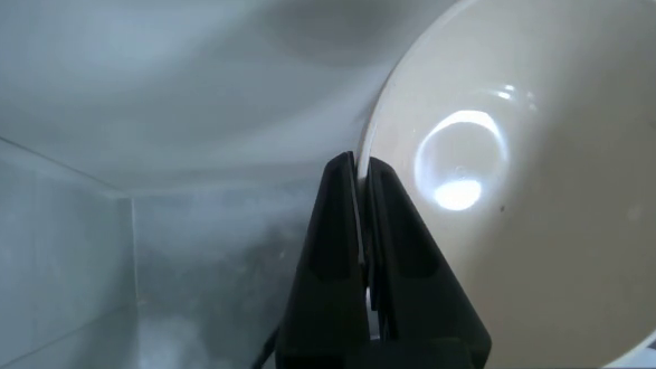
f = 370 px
- What's the camera's distance to the spot at pixel <253, 320>? I need it in millimetres.
= 799
- Less than 360mm from the camera: is that where the spot at pixel <155, 218> is? (yes/no)
= no
- Depth reading at the spot at pixel <263, 280>? I need it in millimetres.
= 811
- Need depth of the spot at pixel <206, 256> from the camera. I need it in millimetres.
= 783
- Compute the depth of the spot at pixel <203, 352> in camera coordinates. I need it in millimetres.
= 764
- camera to the spot at pixel <164, 254> distance pls
I need it in millimetres.
= 761
